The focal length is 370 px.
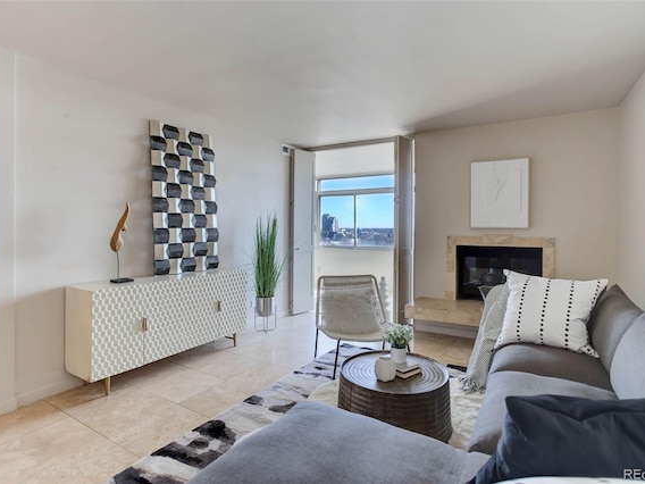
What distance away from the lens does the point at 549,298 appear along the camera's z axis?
2.33m

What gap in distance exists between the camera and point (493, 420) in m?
1.44

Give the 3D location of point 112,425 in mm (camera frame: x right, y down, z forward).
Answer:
(-1299, 1139, 2343)

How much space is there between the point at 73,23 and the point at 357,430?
2.67 m

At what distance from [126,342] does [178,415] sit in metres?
0.77

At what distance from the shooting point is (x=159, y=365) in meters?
3.37

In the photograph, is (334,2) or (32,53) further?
(32,53)

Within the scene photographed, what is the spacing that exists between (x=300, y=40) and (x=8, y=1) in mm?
1556

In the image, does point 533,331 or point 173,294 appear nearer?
point 533,331

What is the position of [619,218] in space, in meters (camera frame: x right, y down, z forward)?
(2.88, -0.23, 3.51)

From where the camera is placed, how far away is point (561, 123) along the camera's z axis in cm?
374

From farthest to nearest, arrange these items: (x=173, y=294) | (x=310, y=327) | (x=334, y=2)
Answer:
(x=310, y=327)
(x=173, y=294)
(x=334, y=2)

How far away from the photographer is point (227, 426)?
2249 millimetres

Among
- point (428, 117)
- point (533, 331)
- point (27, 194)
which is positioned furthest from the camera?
point (428, 117)

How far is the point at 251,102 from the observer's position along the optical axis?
11.5ft

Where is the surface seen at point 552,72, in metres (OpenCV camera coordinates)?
(1.73, -1.28, 2.73)

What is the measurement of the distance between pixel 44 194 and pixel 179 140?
1.26m

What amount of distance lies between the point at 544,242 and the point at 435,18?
2.76 meters

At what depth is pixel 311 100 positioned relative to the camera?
341 centimetres

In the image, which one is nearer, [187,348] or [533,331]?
[533,331]

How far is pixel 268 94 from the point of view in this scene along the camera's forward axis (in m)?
3.29

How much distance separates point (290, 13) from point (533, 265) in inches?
137

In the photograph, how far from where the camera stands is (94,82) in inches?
120
